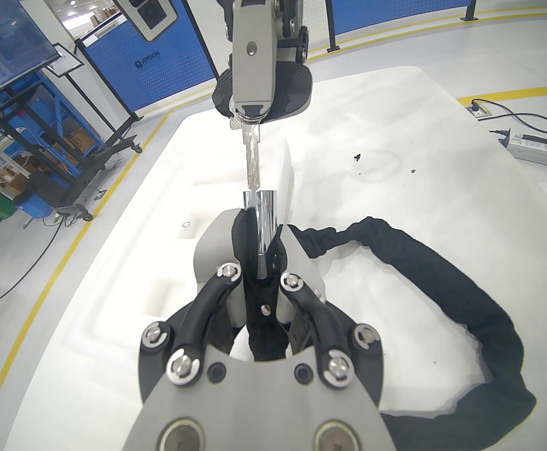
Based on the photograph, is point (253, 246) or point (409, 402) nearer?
point (253, 246)

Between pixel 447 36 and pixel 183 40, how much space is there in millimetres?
2919

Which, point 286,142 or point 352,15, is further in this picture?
point 352,15

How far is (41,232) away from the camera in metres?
1.982

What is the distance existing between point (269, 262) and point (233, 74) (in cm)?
10.0

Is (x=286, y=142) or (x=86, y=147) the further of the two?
(x=86, y=147)

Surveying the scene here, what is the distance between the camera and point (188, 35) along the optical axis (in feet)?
7.727

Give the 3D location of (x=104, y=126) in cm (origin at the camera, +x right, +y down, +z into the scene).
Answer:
(-225.0, -147.4, 278.5)

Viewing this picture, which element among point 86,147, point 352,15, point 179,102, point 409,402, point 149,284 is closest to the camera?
point 409,402

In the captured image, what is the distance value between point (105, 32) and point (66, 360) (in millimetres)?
3860

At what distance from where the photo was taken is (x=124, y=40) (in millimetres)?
2418

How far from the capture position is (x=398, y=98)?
1.199 feet

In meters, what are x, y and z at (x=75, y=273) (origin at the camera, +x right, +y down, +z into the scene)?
(-1.295, 0.300, 1.353)

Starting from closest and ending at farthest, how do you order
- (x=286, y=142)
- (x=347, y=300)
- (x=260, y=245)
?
(x=260, y=245) → (x=347, y=300) → (x=286, y=142)

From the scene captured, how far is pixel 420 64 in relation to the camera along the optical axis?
1.582m

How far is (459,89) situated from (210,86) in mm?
2848

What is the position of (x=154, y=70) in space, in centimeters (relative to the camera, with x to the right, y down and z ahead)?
(-150.3, -222.3, 271.7)

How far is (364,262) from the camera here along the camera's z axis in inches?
7.94

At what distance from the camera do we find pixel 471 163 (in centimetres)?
23.8

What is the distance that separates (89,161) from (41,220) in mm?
903

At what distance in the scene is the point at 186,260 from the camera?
8.93 inches

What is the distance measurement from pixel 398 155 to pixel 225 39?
3.143 m

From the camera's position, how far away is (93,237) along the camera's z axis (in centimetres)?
154.5
